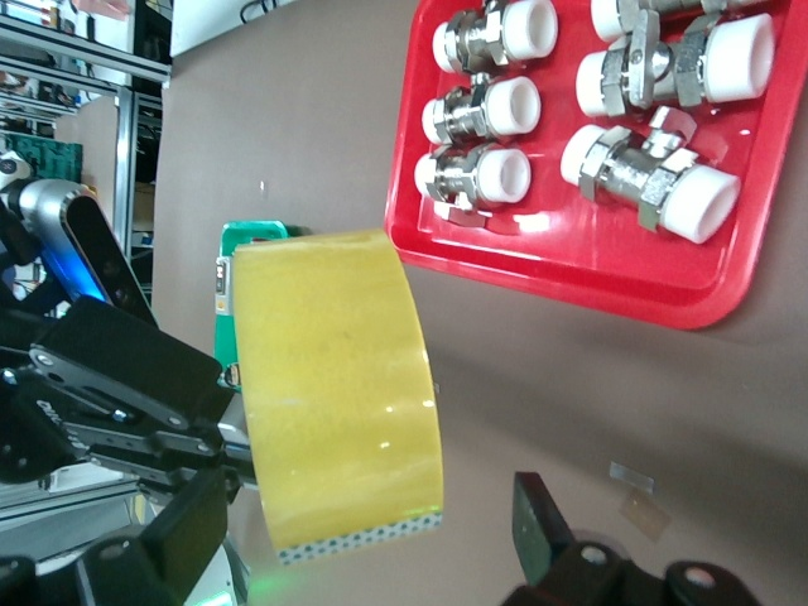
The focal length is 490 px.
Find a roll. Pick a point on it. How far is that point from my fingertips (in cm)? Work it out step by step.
Where the fingertips would meet: at (374, 482), depth ≈ 16.4 cm
Roll: at (337, 404), depth ≈ 16.8 cm
Forward = object depth - fingertip depth = 16.8 - 16.4 = 0.4 cm
Right of the fingertips ≈ -1.3 cm
Down from the fingertips ≈ -2.6 cm
Distance = sqrt(forward^2 + right^2 + down^2) = sqrt(0.4^2 + (-1.3)^2 + (-2.6)^2) = 2.9 cm
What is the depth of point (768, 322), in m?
0.280
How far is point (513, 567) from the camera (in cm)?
41.8
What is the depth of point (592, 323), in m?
0.364
